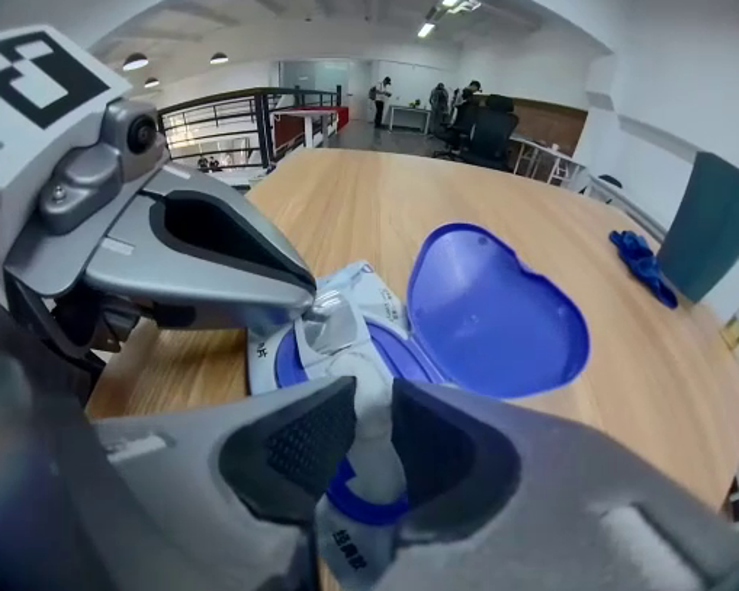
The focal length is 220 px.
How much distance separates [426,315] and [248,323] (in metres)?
0.10

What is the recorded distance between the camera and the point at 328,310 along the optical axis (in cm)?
13.2

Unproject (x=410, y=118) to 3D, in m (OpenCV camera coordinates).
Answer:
(1.017, -4.465, 4.435)

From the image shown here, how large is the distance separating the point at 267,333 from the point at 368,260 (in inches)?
4.47

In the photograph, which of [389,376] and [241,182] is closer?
[389,376]

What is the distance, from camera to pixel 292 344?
0.12 metres

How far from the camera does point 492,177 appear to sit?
445 mm

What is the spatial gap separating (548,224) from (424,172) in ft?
0.86

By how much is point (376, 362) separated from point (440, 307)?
0.05 m

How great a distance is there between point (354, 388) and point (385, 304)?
0.05 m

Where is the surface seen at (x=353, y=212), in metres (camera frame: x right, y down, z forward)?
(-0.021, -0.104, 0.263)

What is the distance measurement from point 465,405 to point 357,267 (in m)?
0.12

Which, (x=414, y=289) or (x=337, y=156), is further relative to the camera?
(x=337, y=156)

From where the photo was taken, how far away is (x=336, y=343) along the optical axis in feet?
0.39

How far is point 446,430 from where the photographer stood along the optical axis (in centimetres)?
6.8

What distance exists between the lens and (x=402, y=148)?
11.427 ft

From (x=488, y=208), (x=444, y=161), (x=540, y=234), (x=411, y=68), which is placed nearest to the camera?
(x=540, y=234)

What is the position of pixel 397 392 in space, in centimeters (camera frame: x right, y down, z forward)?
(1.3, 4.8, 10.4)

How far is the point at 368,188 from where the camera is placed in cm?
32.0

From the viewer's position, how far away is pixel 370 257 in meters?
0.21

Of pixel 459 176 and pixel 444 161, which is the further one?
pixel 444 161

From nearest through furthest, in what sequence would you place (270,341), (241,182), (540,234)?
(270,341) < (540,234) < (241,182)

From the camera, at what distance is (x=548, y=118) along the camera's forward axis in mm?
2062
